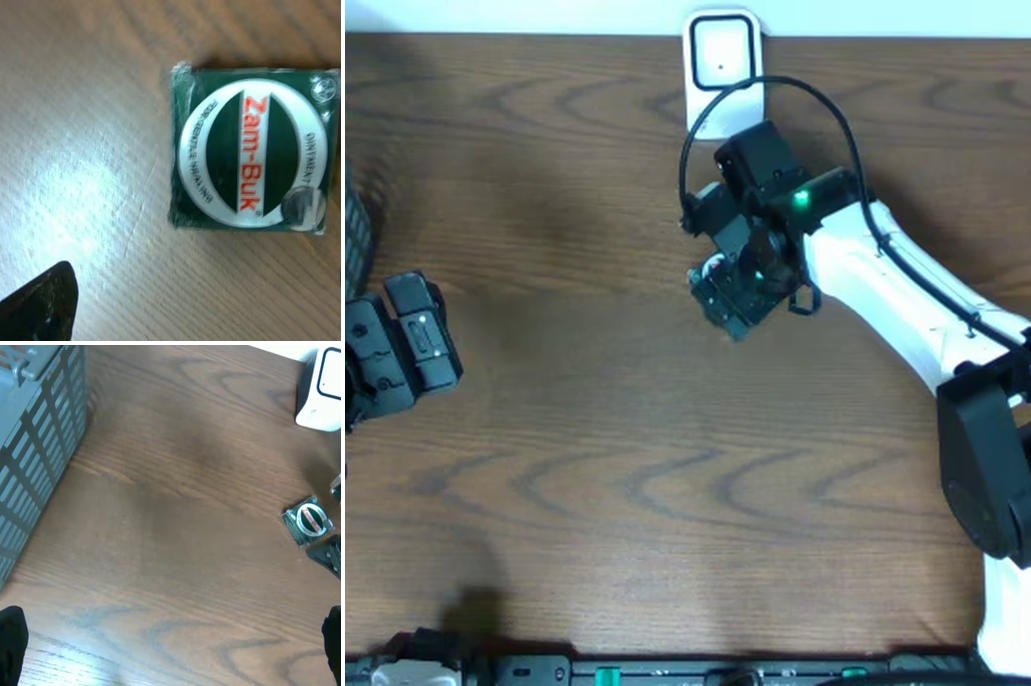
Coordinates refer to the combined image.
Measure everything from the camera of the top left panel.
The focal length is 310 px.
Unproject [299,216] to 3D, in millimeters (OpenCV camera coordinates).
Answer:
(54, 19, 124)

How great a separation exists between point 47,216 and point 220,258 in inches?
3.47

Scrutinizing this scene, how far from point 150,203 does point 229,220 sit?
0.133 ft

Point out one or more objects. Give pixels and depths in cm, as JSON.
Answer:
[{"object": "green square Zam-Buk ointment pack", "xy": [255, 147], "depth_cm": 12.0}]

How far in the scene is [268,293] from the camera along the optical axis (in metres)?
0.150

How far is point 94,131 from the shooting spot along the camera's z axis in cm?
14.7

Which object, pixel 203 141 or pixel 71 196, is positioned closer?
pixel 203 141

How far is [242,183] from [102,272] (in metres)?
0.087

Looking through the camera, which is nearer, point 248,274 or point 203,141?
point 203,141

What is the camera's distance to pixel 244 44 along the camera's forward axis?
0.424 ft

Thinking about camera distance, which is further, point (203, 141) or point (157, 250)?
point (157, 250)

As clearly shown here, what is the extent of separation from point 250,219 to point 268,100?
5.0cm

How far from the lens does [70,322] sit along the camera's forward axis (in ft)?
0.293

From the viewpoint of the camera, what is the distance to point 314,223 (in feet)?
0.414

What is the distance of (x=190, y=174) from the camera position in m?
0.128

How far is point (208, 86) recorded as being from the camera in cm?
11.9

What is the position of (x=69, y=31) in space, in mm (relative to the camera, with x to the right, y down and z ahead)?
(-44, -61, 140)

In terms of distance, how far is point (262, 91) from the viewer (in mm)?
116
